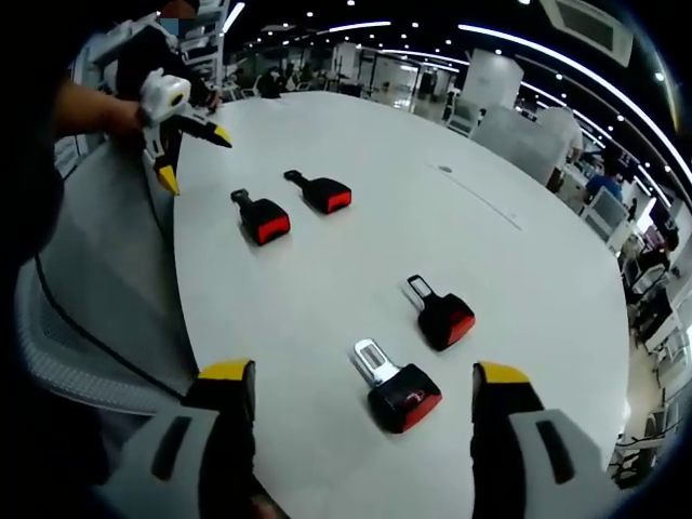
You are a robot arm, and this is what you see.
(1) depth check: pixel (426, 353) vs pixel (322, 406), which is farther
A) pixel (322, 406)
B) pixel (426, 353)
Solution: B) pixel (426, 353)
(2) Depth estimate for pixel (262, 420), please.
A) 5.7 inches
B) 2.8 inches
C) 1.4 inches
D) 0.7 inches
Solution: A) 5.7 inches
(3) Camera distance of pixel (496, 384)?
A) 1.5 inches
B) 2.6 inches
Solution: B) 2.6 inches
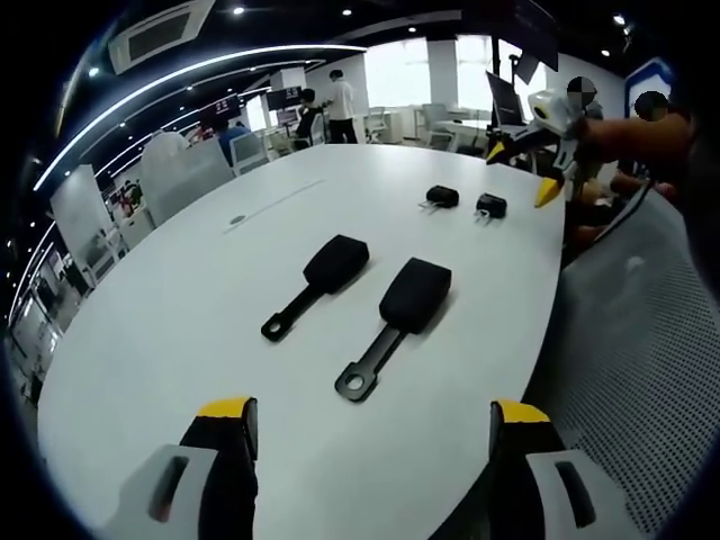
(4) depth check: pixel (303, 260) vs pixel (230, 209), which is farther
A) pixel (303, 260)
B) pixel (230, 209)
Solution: B) pixel (230, 209)
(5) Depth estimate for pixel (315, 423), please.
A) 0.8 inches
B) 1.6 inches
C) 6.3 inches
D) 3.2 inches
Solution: C) 6.3 inches
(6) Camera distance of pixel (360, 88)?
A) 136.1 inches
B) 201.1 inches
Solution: A) 136.1 inches
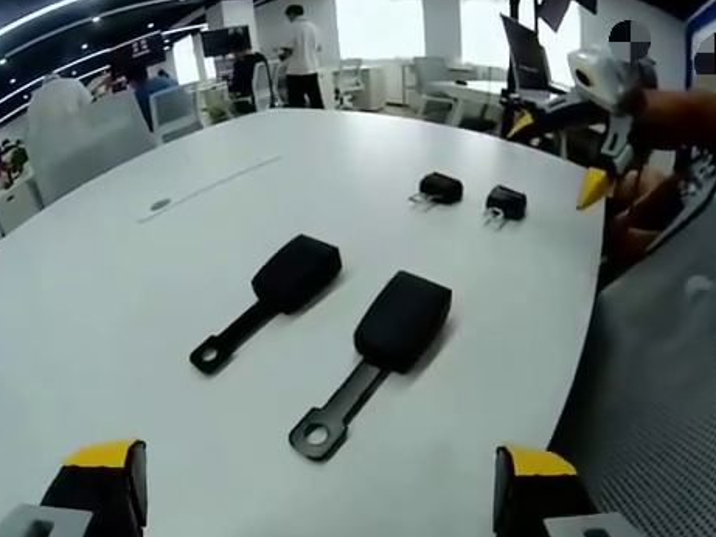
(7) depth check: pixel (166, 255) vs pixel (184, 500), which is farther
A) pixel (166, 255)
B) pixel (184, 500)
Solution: A) pixel (166, 255)
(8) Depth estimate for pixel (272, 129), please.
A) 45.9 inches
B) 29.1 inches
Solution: B) 29.1 inches
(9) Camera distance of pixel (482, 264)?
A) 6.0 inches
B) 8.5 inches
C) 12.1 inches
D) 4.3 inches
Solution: C) 12.1 inches
